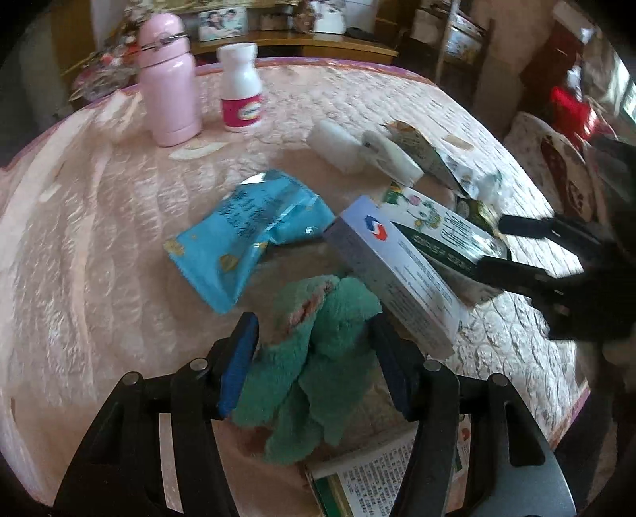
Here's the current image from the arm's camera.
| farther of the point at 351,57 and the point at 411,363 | the point at 351,57 |
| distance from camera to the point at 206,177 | 21 cm |
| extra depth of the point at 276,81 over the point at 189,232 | 20 cm |
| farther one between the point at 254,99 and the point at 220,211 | the point at 254,99 |
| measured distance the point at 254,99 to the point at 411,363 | 28 cm |
